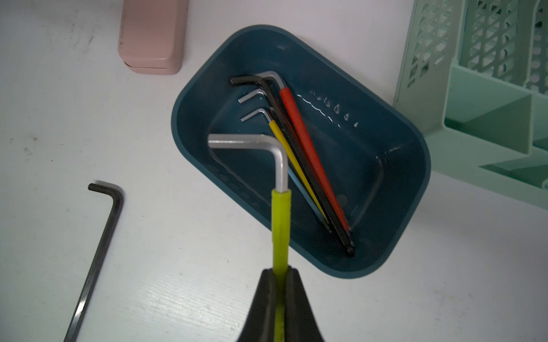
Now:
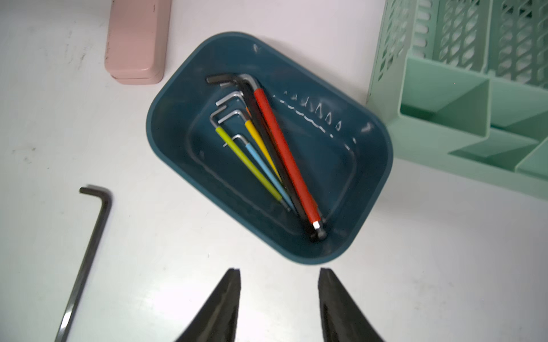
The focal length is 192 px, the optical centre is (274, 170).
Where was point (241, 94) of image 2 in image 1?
[265, 92]
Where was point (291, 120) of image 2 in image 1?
[316, 123]
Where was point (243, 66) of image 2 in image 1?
[270, 63]
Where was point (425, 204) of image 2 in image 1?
[448, 215]
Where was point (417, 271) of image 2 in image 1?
[439, 282]
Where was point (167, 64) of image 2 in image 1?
[185, 54]
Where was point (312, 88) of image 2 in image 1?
[346, 91]
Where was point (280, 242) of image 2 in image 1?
[312, 252]
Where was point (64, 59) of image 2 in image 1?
[70, 40]
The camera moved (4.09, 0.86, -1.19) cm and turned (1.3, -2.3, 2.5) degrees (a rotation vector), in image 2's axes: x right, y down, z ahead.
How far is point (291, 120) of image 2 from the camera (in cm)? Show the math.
Same point in image 1: (316, 123)
Lens distortion: small
Corrected for the turn = (316, 123) rotated by (-1.3, 2.3, -2.5) degrees = (322, 125)
Disparity in x = 322 - 291 = 31 px
Pixels from centre = 322 - 274 = 48 px
Depth = (focal length * move right - pixels from centre * move ahead) / disparity = (192 * 4.09 - 48 * (-1.19)) / 31 = (785.28 - (-57.12)) / 31 = 842.4 / 31 = 27.2 cm
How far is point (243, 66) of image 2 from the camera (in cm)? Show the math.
Same point in image 1: (270, 63)
Lens distortion: small, but non-square pixels can throw off triangulation
Depth by eye ~ 26.9 cm
